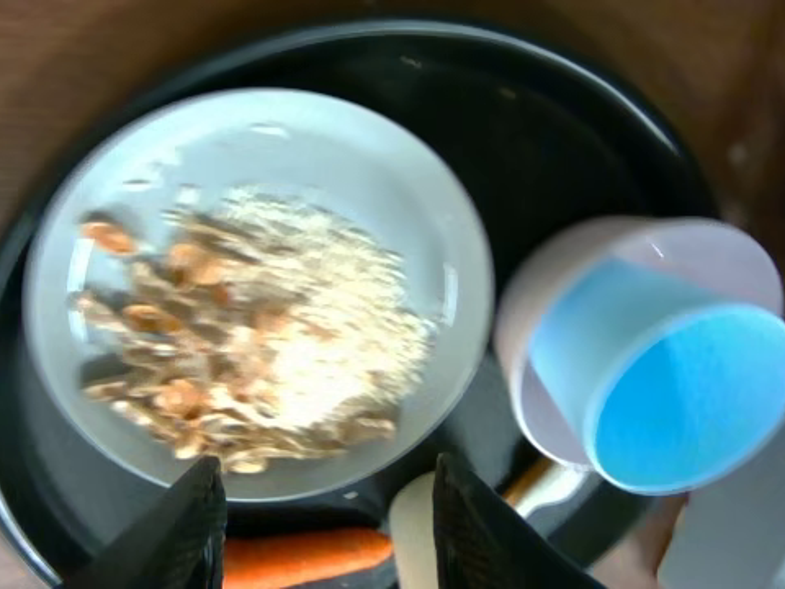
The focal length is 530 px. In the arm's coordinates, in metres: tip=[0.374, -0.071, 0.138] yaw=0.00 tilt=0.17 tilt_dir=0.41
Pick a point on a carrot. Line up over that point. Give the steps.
Carrot: pixel (278, 562)
Where the gripper would land: (280, 255)
Offset right in the image ~ -0.006 m
Offset up in the image ~ -0.171 m
Image right, in the arm's axes = (cos(yaw), sin(yaw)) = (cos(0.00), sin(0.00)) = (1.000, 0.000)
Image up, in the arm's axes = (-sin(yaw), cos(yaw)) = (0.000, 1.000)
Move = offset right * image right + offset up * image up = -0.006 * (1.000, 0.000) + (-0.171) * (0.000, 1.000) = (-0.006, -0.171) m
Goal = tip + move = (0.374, -0.071) + (-0.006, -0.171) = (0.368, -0.242) m
Length of the move = sqrt((-0.006)**2 + (-0.171)**2) = 0.171 m
Lined up before the move (within 0.02 m)? 0.171 >= 0.02, so no
